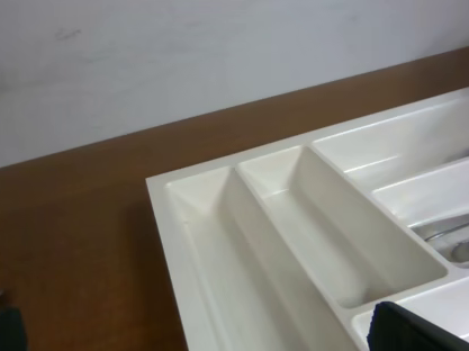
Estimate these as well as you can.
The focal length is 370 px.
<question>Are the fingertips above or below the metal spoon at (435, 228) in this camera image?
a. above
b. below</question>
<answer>b</answer>
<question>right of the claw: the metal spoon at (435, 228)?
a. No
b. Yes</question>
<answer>b</answer>
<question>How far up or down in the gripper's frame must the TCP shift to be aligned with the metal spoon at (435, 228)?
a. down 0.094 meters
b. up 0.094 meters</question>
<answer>a</answer>
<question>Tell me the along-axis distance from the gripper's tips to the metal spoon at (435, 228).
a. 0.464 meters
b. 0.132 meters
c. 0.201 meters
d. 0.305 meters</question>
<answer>c</answer>
